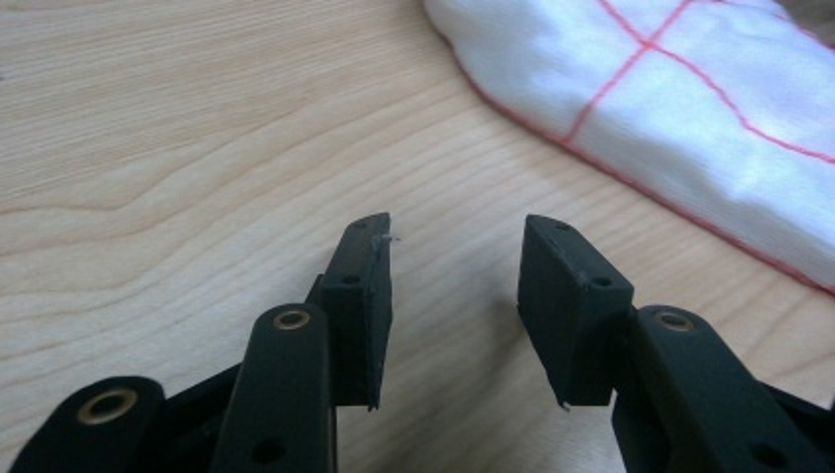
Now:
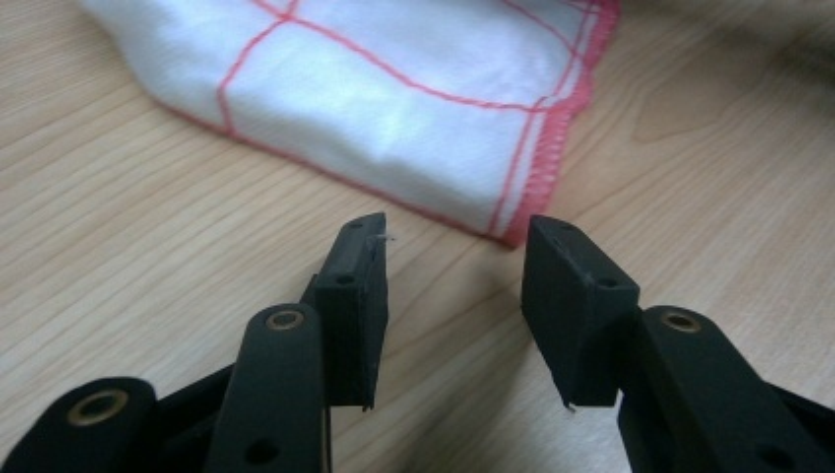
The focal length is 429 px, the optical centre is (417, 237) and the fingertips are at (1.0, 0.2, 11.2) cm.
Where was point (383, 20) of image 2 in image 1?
[746, 62]
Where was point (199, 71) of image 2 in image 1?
[570, 84]
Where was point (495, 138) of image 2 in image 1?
out of view
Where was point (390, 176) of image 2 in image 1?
[743, 215]
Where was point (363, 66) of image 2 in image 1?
[720, 103]
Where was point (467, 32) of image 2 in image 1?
[823, 85]
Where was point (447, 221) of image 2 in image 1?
[782, 267]
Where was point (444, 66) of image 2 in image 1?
[785, 114]
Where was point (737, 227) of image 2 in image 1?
out of view
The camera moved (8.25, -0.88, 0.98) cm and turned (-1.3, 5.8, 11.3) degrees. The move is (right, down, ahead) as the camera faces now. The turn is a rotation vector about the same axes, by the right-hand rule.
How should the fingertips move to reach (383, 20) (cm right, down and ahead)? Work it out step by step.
In image 1: (746, 62)
Lens distortion: small
Without the rotation = (746, 62) rotated by (1.3, -5.8, -11.3) degrees = (647, 8)
Parallax in x = 647 - 383 = 264 px
Pixels from centre = 647 - 417 = 230 px
Depth = (focal length × move right - pixels from centre × move ahead) / parallax = (429 × 8.25 - 230 × 0.98) / 264 = (3539.25 - 225.4) / 264 = 3313.85 / 264 = 12.6 cm
Right of the camera = (x - centre x) × depth / focal length = (383 - 417) × 12.6 / 429 = -1.0 cm
Down from the camera = (y - centre y) × depth / focal length = (20 - 237) × 12.6 / 429 = -6.4 cm
From the fingertips = (right, down, depth) - fingertips = (-1.0, -6.4, 12.6) - (1.0, 0.2, 11.2) = (-2.0, -6.6, 1.4) cm
Between the fingers? no
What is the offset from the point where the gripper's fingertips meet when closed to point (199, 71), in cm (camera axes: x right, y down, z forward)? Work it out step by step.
In image 1: (570, 84)
Lens distortion: small
Without the rotation = (570, 84) rotated by (1.3, -5.8, -11.3) degrees = (491, 55)
Parallax in x = 491 - 199 = 292 px
Pixels from centre = 491 - 417 = 74 px
Depth = (focal length × move right - pixels from centre × move ahead) / parallax = (429 × 8.25 - 74 × 0.98) / 292 = (3539.25 - 72.52) / 292 = 3466.73 / 292 = 11.9 cm
Right of the camera = (x - centre x) × depth / focal length = (199 - 417) × 11.9 / 429 = -6.0 cm
Down from the camera = (y - centre y) × depth / focal length = (71 - 237) × 11.9 / 429 = -4.6 cm
From the fingertips = (right, down, depth) - fingertips = (-6.0, -4.6, 11.9) - (1.0, 0.2, 11.2) = (-7.0, -4.8, 0.7) cm
Between the fingers? no
